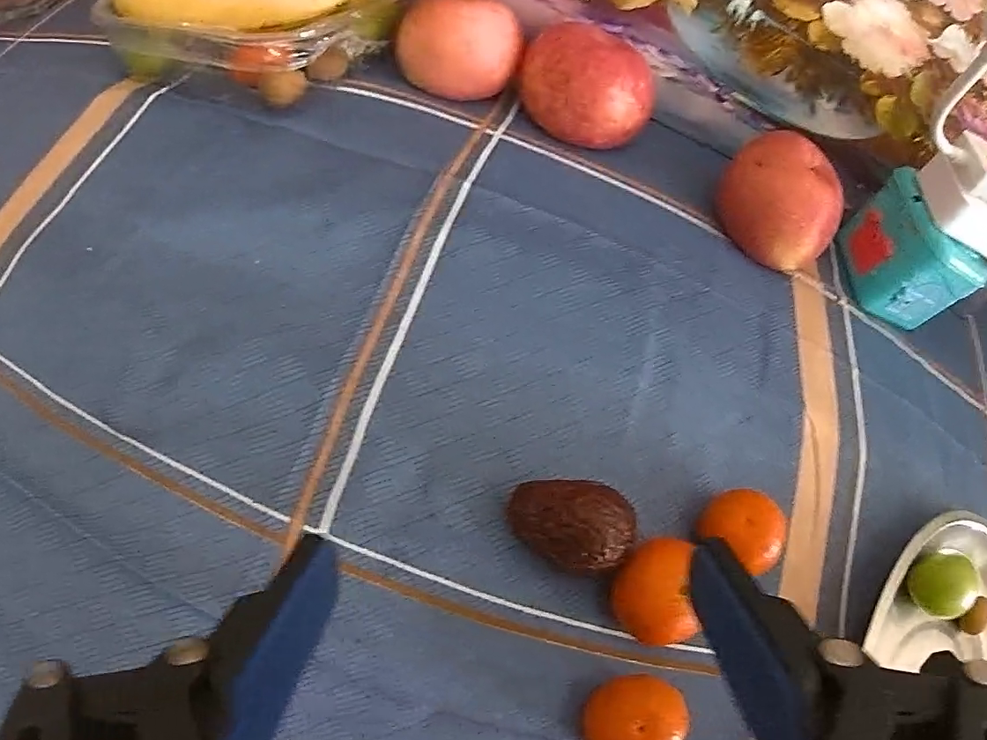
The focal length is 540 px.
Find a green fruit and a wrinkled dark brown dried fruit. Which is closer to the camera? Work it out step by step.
Green fruit: pixel (941, 581), depth ~ 20.1 cm
Wrinkled dark brown dried fruit: pixel (579, 526), depth ~ 16.8 cm
Depths: 16.8 < 20.1
Answer: wrinkled dark brown dried fruit
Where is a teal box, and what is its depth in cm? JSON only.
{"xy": [907, 271], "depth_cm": 25.9}
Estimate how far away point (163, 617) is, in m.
0.143
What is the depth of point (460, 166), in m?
0.248
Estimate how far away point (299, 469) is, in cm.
17.7
